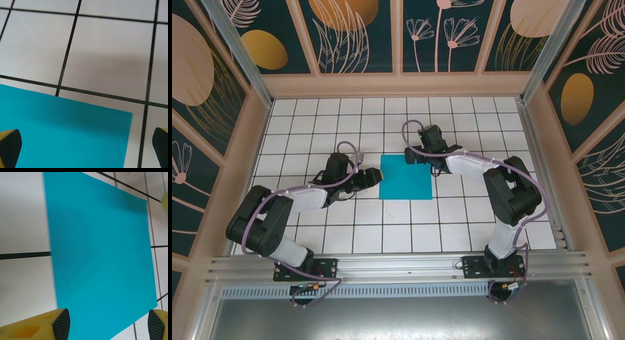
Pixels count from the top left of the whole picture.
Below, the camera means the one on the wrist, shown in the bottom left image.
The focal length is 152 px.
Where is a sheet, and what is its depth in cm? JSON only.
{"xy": [99, 260], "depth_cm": 17.9}
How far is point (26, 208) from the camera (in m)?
0.122
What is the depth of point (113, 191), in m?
0.211
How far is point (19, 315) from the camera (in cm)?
11.2
